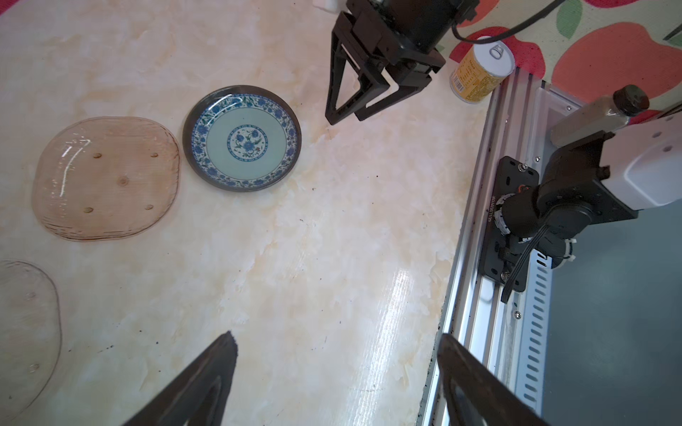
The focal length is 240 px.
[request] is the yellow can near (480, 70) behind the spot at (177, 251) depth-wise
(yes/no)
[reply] yes
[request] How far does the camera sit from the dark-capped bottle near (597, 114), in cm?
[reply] Close to 36.4 cm.
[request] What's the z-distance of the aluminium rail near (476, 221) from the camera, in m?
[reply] The camera is 0.368 m from the aluminium rail near (476, 221).
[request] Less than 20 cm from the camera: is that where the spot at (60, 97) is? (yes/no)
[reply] no
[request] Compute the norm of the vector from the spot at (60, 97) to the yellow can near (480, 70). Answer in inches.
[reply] I get 23.4 in.
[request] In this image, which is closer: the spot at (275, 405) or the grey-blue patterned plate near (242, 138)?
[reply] That's the spot at (275, 405).
